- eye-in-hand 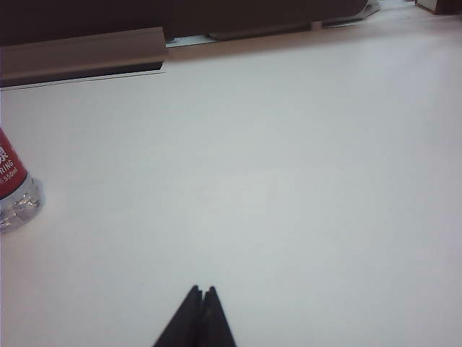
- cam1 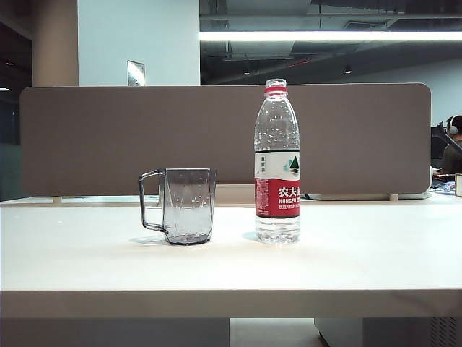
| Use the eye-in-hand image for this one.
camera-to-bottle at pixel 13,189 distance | 31 centimetres |
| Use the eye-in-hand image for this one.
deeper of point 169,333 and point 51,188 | point 51,188 |
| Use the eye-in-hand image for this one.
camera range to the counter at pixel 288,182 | 33 centimetres |
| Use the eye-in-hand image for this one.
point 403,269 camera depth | 24 centimetres |
